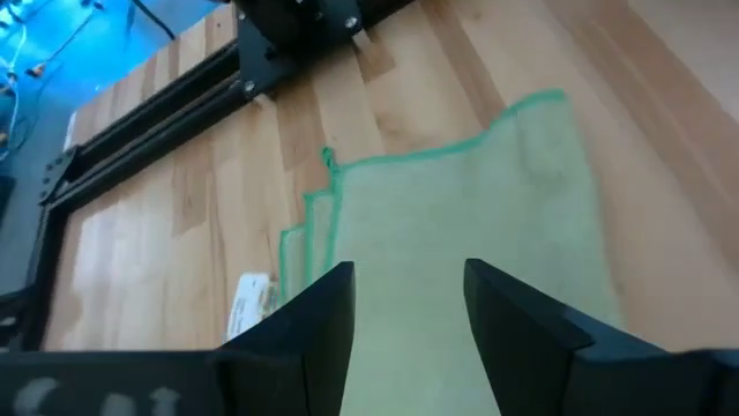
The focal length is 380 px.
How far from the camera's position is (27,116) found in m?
3.11

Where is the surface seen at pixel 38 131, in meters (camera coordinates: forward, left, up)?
(2.876, 2.600, 0.626)

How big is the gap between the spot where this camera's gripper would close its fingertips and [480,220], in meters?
0.12

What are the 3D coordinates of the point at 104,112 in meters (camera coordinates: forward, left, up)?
(0.509, 0.369, 0.136)

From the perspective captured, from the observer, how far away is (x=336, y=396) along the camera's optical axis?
0.08 meters

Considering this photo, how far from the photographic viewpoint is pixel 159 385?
36 mm

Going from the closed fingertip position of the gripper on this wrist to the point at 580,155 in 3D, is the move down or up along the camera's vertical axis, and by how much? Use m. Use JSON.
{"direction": "up", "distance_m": 0.051}

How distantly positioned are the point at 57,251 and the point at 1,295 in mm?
64

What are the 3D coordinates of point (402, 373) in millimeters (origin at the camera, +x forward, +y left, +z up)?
(209, -17, -91)

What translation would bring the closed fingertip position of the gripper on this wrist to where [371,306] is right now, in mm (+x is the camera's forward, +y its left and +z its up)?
(123, 11, -40)

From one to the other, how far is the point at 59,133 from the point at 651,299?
11.570 ft

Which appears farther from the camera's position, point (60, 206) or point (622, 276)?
point (60, 206)

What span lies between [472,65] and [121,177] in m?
0.40

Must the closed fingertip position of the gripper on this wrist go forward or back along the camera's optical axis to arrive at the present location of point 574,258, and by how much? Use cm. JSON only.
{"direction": "forward", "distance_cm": 8.2}

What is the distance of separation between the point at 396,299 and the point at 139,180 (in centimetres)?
34.1

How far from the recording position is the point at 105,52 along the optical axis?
281.8 cm

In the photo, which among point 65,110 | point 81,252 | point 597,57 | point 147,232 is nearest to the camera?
point 597,57

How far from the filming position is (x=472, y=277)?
0.10 metres

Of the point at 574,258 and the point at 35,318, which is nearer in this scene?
the point at 574,258

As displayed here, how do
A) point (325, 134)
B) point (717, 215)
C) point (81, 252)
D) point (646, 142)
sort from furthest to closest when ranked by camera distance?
point (81, 252)
point (325, 134)
point (646, 142)
point (717, 215)

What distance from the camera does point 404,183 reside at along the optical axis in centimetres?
25.4

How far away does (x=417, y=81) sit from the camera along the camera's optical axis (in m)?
0.28

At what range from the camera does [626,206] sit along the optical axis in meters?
0.19

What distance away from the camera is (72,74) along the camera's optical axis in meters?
2.99

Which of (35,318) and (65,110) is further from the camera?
(65,110)

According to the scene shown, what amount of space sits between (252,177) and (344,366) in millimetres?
266

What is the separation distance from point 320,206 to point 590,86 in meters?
0.19
